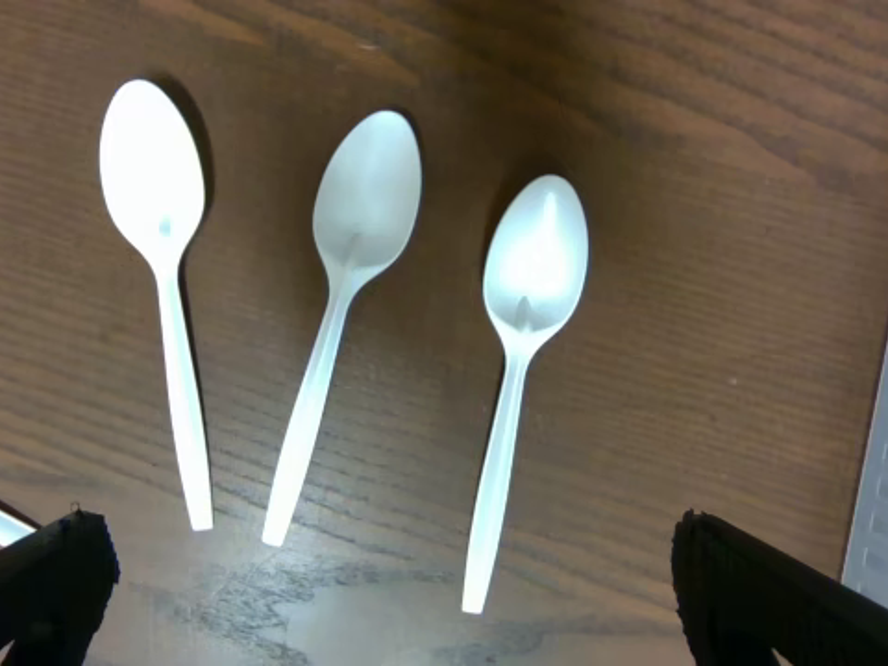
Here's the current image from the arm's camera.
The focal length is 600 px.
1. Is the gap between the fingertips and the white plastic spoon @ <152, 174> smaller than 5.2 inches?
No.
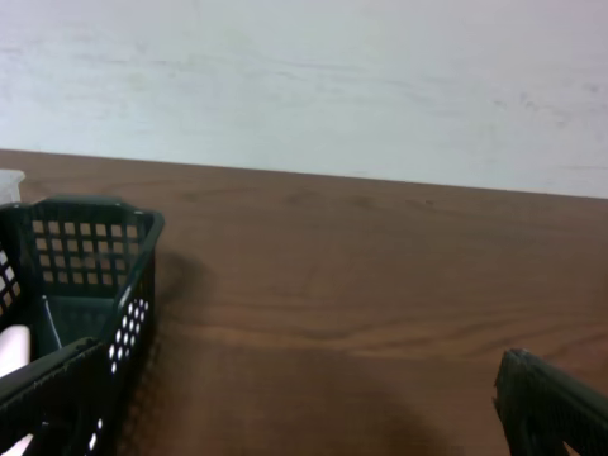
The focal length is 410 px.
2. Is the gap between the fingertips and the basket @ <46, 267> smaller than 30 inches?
Yes.
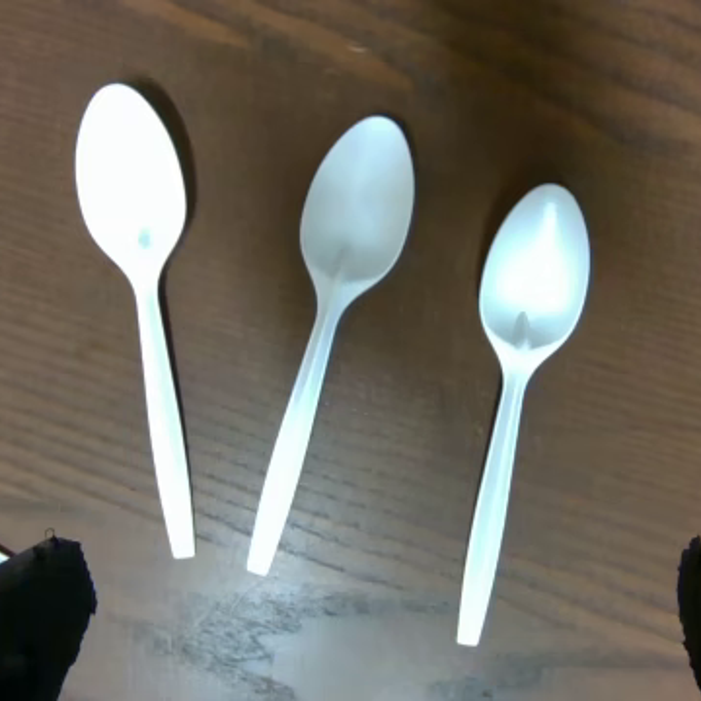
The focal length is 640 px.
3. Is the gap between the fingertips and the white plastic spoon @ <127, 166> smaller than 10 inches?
Yes.
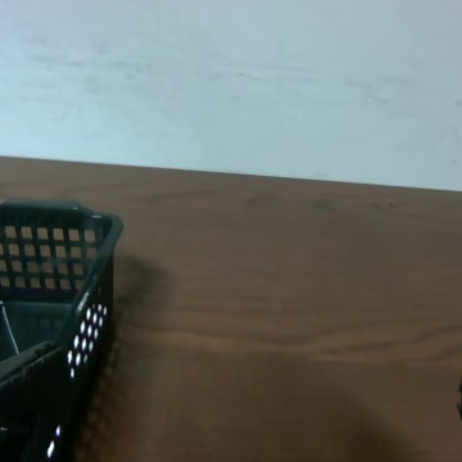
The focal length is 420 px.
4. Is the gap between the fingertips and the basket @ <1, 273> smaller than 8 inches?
No.
